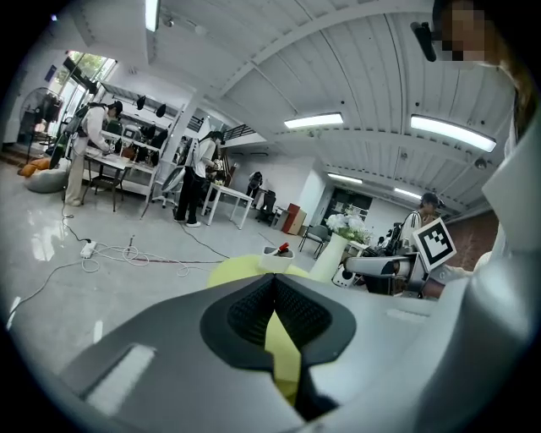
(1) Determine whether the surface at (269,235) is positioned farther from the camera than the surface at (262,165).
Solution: no
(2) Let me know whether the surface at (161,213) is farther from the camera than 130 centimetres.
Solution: yes
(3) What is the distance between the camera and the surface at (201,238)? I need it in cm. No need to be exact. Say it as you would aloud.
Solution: one hundred seventy-four centimetres
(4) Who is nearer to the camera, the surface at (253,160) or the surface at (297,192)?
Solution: the surface at (297,192)
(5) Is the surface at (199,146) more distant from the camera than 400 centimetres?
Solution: no
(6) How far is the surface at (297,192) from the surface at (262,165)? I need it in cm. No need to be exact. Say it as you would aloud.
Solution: two hundred twenty-six centimetres
